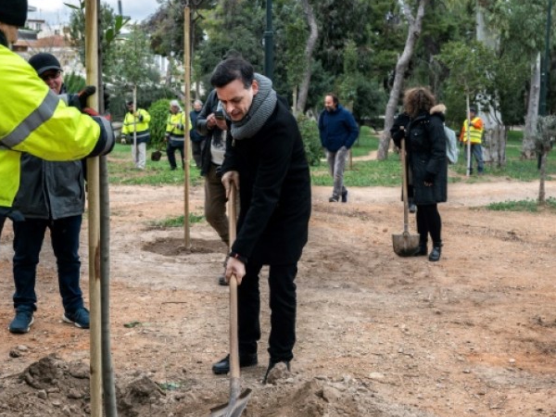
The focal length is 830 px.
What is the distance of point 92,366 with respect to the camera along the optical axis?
111 inches

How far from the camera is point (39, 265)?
8491mm

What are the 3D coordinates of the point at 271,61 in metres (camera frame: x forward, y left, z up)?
(12.52, 0.11, 2.22)

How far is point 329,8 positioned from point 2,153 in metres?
35.6

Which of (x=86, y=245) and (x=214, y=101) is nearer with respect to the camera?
(x=214, y=101)

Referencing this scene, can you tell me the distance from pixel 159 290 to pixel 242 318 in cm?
236

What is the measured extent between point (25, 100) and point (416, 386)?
320cm

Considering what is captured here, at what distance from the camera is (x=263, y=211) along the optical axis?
4585 millimetres

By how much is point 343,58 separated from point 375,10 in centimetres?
303

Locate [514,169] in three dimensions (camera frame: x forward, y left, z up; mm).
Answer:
(25551, -7156, 1193)

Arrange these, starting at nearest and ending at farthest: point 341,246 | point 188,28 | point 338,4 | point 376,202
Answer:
point 188,28 → point 341,246 → point 376,202 → point 338,4

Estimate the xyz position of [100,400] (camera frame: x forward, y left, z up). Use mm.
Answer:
(2839, 614, -666)

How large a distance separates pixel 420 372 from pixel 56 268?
4.42m

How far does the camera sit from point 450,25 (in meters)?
38.1

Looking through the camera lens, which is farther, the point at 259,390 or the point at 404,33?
the point at 404,33

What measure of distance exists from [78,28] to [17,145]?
68.9 inches

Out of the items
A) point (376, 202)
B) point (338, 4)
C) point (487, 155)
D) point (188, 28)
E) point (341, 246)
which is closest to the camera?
point (188, 28)

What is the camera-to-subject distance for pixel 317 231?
1083 cm

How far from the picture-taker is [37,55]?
538 cm

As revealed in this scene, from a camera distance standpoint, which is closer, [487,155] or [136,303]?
[136,303]

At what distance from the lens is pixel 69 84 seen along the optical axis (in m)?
5.65

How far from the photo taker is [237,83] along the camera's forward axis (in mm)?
4483

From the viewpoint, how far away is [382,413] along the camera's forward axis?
4345 mm
